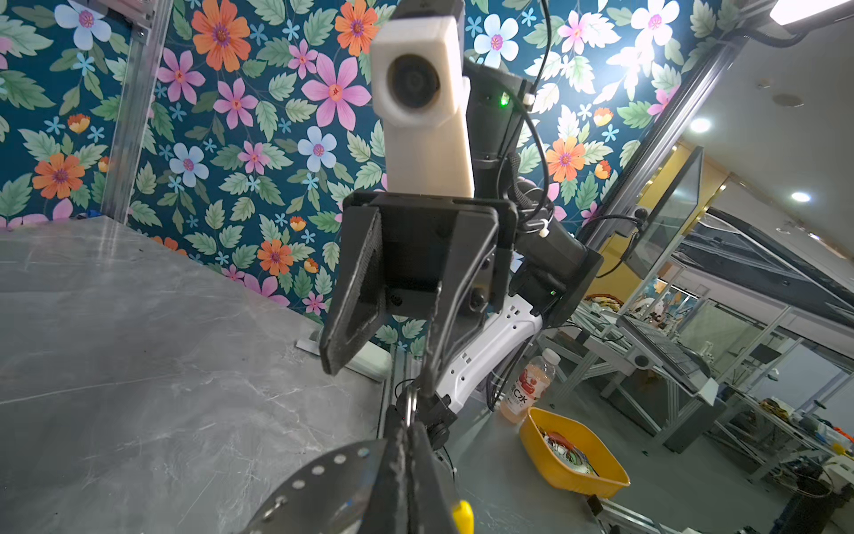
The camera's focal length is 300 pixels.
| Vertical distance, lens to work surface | 41.5 centimetres |
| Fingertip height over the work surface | 34.4 centimetres |
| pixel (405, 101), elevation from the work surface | 43.2 centimetres |
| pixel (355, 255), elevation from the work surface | 36.7 centimetres |
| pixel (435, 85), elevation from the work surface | 44.2 centimetres |
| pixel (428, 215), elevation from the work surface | 39.4 centimetres |
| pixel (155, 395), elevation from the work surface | 0.0 centimetres |
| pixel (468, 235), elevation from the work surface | 39.8 centimetres |
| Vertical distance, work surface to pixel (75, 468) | 0.0 centimetres |
